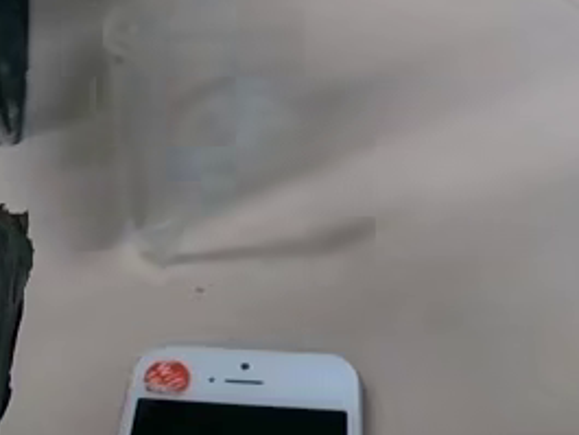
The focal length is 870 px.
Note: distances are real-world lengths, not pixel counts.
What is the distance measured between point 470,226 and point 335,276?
0.041m

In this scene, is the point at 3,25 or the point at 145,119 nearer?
the point at 3,25

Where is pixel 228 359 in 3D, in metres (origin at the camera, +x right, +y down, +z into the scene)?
(-0.015, 0.034, 0.208)

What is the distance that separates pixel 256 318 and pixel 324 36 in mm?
128

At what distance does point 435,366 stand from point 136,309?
0.075 m

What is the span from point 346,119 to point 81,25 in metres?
0.107

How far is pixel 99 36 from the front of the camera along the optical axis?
0.304 meters

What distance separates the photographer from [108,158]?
259mm

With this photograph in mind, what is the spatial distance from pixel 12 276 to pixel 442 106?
205 millimetres

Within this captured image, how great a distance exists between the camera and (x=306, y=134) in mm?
268

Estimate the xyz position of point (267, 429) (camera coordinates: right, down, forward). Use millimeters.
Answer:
(-5, 47, 195)

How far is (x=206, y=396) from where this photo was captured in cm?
20.1

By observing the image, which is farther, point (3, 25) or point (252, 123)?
point (252, 123)

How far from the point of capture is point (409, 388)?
0.202 metres

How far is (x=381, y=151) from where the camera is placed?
26.2 centimetres

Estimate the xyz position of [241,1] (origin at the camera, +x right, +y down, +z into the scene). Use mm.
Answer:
(-18, -82, 324)

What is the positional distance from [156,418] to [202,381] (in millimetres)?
14

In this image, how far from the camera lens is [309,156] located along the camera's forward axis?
0.854 feet

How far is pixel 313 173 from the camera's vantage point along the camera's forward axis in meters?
0.256

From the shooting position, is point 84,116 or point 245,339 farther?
point 84,116

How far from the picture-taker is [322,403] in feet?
0.652
